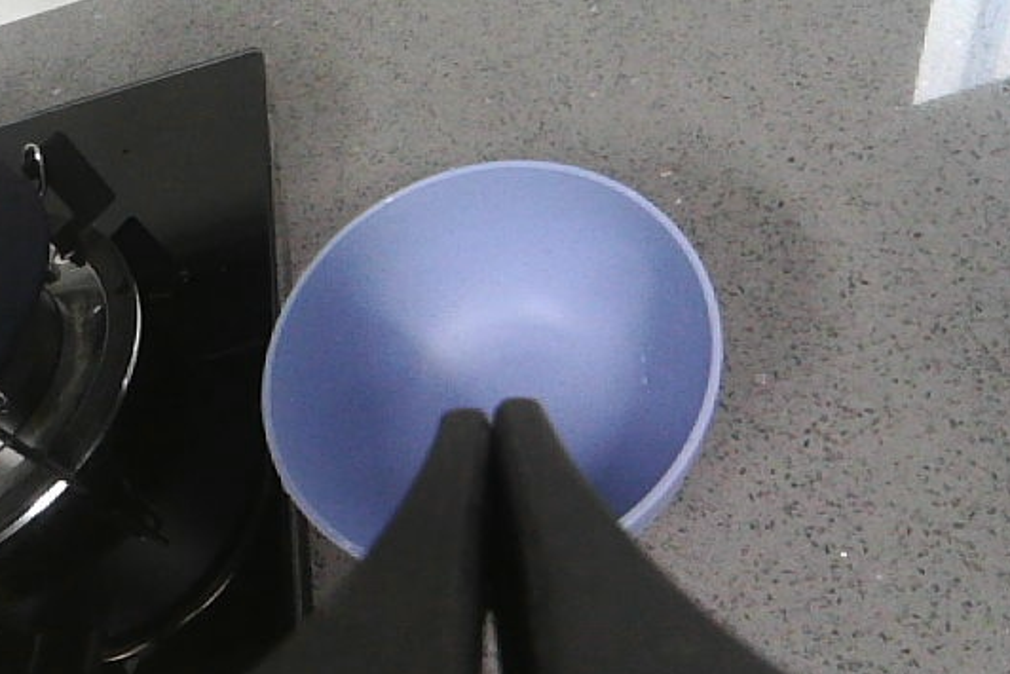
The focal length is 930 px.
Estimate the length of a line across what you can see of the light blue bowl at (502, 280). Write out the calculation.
Actual size ≈ 14.8 cm
Edges: (267, 373), (721, 332)
Apparent size = √((721 - 267)² + (373 - 332)²) = 456 px
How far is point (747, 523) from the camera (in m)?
0.321
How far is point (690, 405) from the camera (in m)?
0.288
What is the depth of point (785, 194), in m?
0.398
